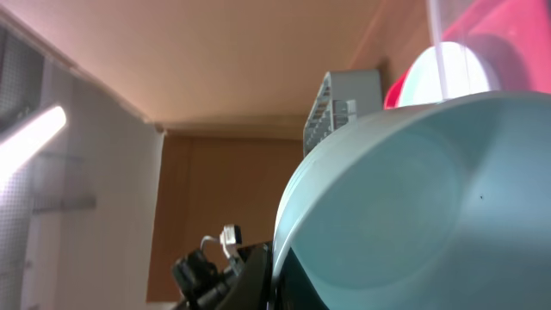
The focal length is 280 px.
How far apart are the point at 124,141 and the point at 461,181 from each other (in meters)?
2.621

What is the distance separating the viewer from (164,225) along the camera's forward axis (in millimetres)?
1166

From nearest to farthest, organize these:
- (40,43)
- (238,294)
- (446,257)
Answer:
1. (238,294)
2. (446,257)
3. (40,43)

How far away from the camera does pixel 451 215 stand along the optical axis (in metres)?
0.141

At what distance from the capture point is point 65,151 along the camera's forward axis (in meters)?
2.324

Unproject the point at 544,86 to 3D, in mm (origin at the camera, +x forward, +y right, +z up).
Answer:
(222, 217, 54)

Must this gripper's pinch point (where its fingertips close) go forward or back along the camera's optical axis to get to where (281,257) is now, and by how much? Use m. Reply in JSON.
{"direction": "back", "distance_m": 0.020}

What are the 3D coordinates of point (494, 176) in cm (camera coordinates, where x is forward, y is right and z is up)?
(12.5, 10.0, -1.0)

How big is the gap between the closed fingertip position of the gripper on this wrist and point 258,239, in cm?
108.6

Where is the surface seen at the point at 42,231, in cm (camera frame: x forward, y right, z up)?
(206.1, -171.7, -57.2)

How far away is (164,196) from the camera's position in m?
1.196

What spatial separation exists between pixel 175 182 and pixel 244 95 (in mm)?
531

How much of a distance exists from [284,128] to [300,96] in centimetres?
25.1

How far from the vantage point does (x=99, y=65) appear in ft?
2.493

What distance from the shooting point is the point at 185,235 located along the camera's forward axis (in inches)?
45.23

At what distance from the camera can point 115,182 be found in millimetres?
2303

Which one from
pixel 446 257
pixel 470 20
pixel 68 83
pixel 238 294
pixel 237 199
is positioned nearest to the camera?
pixel 238 294

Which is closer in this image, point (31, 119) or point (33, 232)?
point (31, 119)

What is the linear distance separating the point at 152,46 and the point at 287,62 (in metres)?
0.342

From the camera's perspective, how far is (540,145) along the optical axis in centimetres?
10.5

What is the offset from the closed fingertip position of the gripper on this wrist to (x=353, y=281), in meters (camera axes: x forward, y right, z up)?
(0.047, 0.041, -0.030)

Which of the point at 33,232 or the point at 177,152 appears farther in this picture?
the point at 33,232

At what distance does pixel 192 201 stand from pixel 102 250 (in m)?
1.535

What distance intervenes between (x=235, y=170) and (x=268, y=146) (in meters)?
0.175

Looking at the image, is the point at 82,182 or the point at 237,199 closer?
the point at 237,199

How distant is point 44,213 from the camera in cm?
206.6

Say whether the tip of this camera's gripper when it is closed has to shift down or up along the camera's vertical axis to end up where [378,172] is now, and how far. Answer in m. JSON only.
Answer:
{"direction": "up", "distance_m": 0.026}
